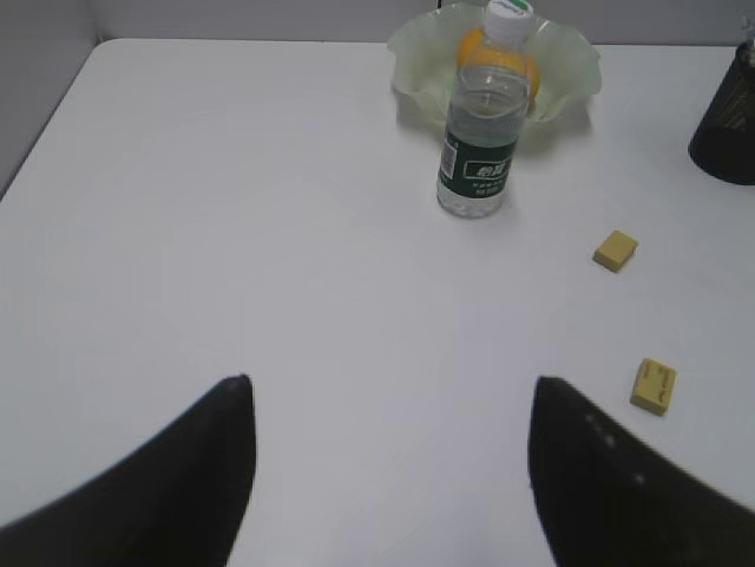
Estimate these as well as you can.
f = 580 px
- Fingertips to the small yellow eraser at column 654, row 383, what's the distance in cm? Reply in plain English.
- From the end effector fingertips to the small yellow eraser at column 654, row 383 it is 32.1 centimeters.
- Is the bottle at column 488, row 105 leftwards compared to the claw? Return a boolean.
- False
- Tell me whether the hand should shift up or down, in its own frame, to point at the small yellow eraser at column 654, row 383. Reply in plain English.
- For pointing at the small yellow eraser at column 654, row 383, the required vertical shift in the end effector's frame is down.
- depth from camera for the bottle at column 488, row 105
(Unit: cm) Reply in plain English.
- From the viewpoint of this photo, the bottle at column 488, row 105 is 42.1 centimeters away.
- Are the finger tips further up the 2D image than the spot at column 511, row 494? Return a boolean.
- True.
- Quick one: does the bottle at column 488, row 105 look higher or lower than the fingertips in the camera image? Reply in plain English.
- In the camera image, the bottle at column 488, row 105 appears higher than the fingertips.
